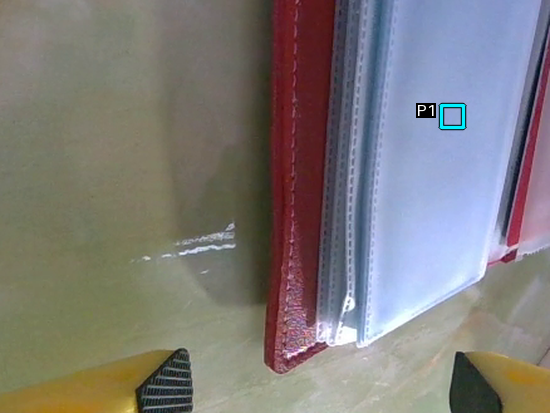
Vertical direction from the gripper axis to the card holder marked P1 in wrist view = Up
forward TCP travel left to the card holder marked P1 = 4.2 cm
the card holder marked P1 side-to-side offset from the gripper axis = 3.1 cm to the right
